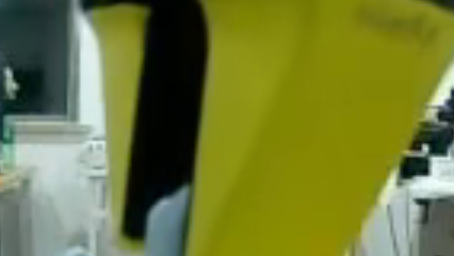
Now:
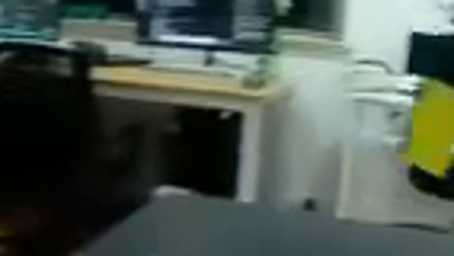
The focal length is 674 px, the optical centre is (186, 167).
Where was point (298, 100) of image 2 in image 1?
[36, 187]
